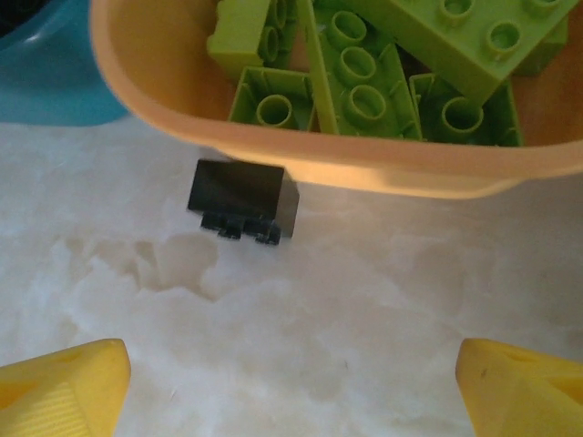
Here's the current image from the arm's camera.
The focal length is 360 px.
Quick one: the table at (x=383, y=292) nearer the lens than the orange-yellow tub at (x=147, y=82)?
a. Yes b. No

b

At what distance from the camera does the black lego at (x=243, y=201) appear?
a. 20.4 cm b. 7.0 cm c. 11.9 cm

c

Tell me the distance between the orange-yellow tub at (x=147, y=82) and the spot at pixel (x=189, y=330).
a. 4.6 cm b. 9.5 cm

b

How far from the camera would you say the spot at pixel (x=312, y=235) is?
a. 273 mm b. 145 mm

b

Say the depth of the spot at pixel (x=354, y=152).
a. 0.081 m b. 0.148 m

a

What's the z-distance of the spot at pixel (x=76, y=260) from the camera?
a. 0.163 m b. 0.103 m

a

